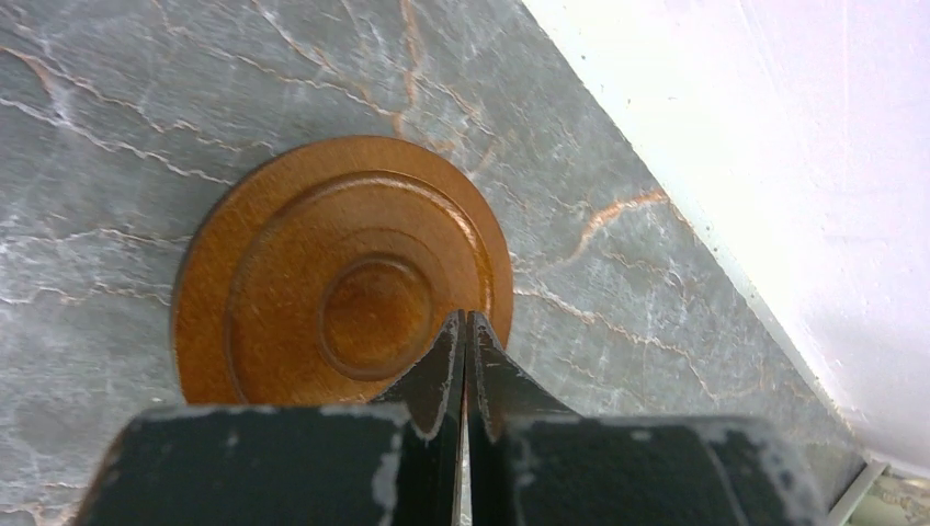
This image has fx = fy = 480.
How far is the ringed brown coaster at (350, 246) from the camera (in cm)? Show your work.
Real size: about 10.2 cm
Edges: (177, 282), (507, 257)
Apparent size = sqrt((507 - 177)^2 + (282 - 257)^2) = 331 px
Distance = focal length * real size / apparent size = 480 * 10.2 / 331 = 14.8 cm
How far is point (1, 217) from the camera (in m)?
0.099
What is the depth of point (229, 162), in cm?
12.5
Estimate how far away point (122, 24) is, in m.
0.108
